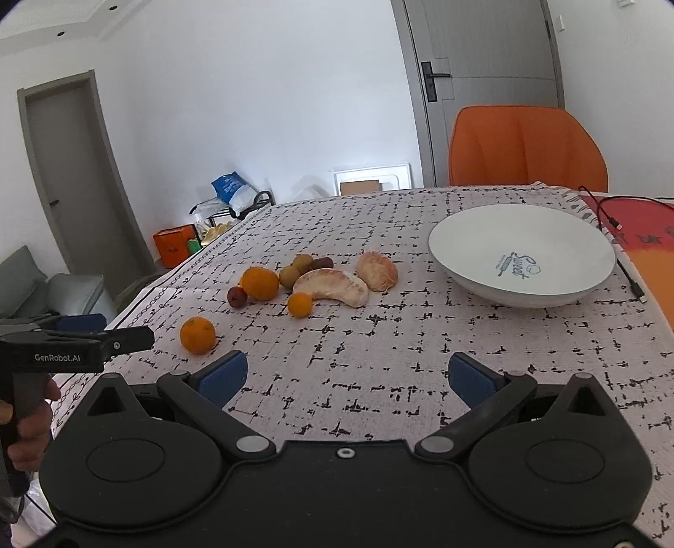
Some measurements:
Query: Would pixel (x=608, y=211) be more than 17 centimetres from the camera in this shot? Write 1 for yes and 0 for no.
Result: 1
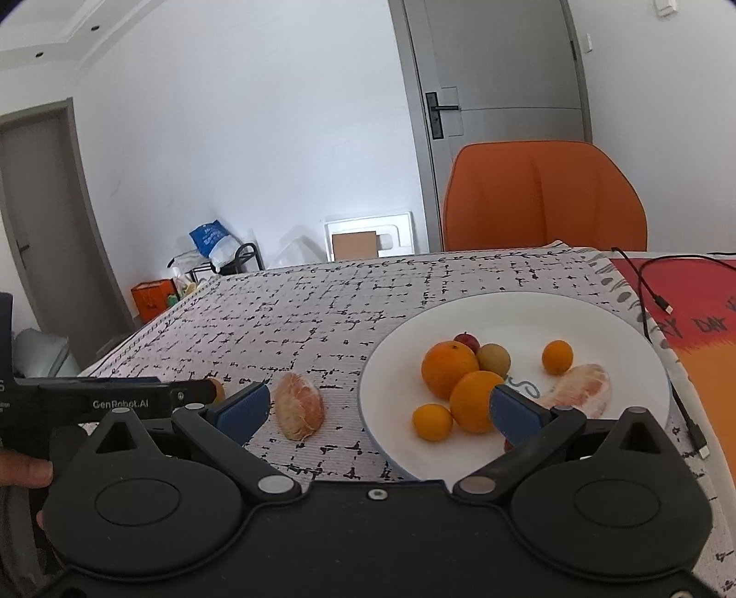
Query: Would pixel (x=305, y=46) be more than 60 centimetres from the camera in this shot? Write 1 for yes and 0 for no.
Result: 1
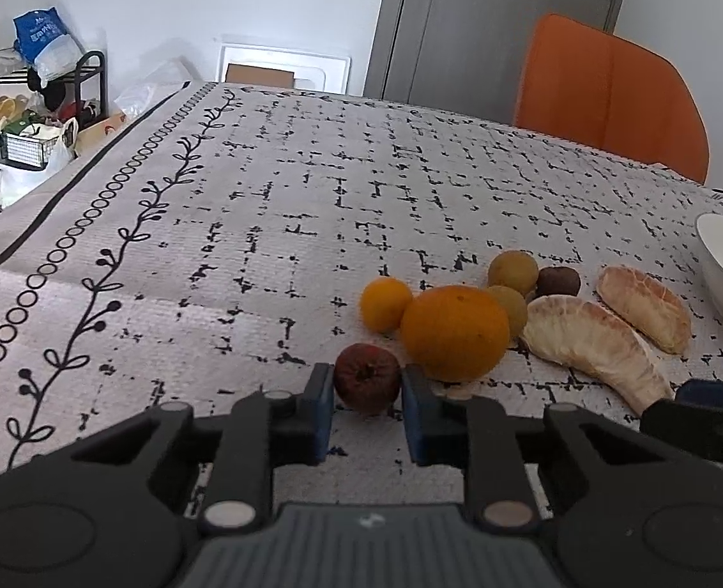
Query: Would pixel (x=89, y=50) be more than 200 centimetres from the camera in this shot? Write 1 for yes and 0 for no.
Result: 0
